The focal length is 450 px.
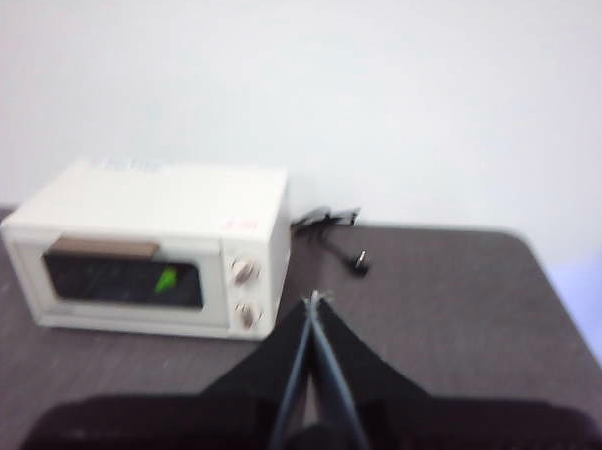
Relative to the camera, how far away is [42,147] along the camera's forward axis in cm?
95.0

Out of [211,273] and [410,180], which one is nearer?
[211,273]

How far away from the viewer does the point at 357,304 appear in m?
0.774

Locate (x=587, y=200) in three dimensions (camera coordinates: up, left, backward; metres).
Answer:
(0.051, -0.589, -0.910)

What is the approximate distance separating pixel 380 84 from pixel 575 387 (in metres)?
0.579

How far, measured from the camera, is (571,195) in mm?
908

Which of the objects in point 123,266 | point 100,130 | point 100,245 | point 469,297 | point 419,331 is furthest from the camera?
point 100,130

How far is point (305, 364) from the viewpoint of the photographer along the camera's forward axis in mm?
115

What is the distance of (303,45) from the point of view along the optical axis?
795 millimetres

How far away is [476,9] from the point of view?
2.434 feet

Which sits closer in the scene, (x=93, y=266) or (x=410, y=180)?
(x=93, y=266)

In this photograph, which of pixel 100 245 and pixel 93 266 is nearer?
pixel 100 245

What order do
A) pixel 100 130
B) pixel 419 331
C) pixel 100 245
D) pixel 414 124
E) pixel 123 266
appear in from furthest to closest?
pixel 100 130
pixel 414 124
pixel 419 331
pixel 123 266
pixel 100 245

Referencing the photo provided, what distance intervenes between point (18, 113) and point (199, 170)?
0.450 metres

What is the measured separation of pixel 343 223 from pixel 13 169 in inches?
28.31

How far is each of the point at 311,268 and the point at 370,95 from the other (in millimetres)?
344

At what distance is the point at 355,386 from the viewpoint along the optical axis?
82 mm

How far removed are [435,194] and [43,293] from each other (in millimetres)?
727

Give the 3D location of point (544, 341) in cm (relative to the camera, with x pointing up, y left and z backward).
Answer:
(-18.4, -38.6, -70.4)

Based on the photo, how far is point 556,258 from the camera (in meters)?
0.996

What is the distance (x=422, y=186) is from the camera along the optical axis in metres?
0.927

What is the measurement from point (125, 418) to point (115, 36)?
897mm

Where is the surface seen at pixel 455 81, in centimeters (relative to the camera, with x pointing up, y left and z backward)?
(26.0, -27.9, -80.7)
